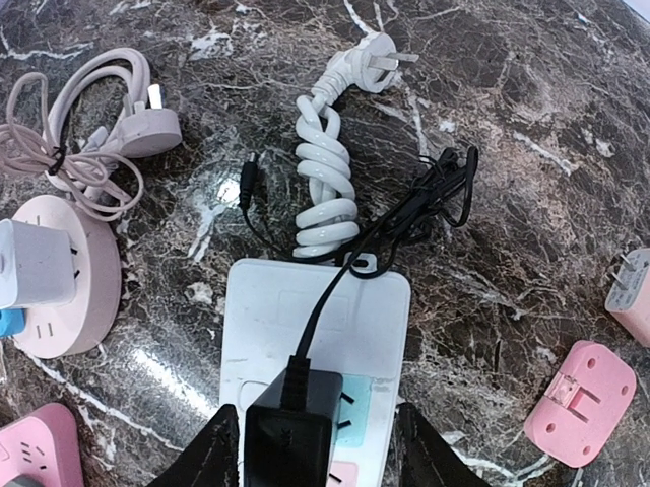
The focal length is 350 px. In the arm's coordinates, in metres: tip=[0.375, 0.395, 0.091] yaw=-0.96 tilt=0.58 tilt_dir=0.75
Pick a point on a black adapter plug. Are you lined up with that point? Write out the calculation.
Black adapter plug: pixel (296, 431)
Going straight down, the gripper lands at: (317, 420)
Error right in the image ≈ -0.006 m
Error up in the image ≈ -0.003 m
Image right, in the arm's axes = (cos(yaw), sin(yaw)) = (cos(-0.96), sin(-0.96)) = (0.574, -0.819)
Image up, in the arm's axes = (-sin(yaw), cos(yaw)) = (0.819, 0.574)
Move = error right · image right + error up · image up = -0.006 · (0.574, -0.819) + (-0.003) · (0.819, 0.574) = (-0.006, 0.003) m
Goal = tip + move = (0.375, 0.395) + (-0.006, 0.003) = (0.369, 0.398) m
Length of the move = √((-0.006)² + 0.003²) = 0.007 m
Lined up (within 0.02 m)? 0.007 < 0.02, so yes
